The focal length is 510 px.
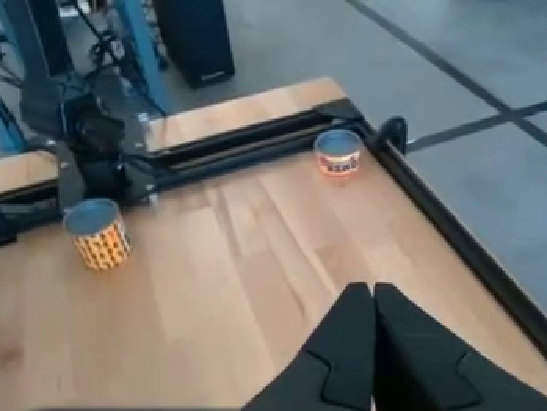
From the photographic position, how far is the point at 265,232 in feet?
2.099

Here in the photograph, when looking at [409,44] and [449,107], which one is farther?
[409,44]

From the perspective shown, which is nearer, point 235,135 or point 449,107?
point 235,135

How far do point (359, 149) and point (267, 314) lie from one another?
27.6cm

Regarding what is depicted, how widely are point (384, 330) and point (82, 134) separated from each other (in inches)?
24.23

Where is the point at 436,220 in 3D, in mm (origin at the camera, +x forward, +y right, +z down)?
(609, 201, 18)

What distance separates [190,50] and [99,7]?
558mm

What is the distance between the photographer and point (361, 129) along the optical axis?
29.79 inches

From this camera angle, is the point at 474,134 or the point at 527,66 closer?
the point at 474,134

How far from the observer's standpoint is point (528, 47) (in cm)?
275.7

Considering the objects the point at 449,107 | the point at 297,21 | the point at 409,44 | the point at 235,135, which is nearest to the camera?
the point at 235,135

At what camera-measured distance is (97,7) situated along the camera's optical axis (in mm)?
2759

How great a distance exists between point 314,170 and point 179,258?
0.229 meters

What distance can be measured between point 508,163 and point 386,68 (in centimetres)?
98.2

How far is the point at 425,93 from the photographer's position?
249.3 centimetres

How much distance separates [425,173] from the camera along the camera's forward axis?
2024mm

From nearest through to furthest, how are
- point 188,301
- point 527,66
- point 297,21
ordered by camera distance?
point 188,301, point 527,66, point 297,21

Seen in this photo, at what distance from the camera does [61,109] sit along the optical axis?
603 millimetres

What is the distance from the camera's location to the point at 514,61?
2650 mm

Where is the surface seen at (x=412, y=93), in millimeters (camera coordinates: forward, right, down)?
(2505, 699, -558)

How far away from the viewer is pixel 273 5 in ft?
11.706

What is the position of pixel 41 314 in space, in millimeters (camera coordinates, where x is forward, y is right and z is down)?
(585, -257, 122)

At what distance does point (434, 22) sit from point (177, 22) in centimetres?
157.7
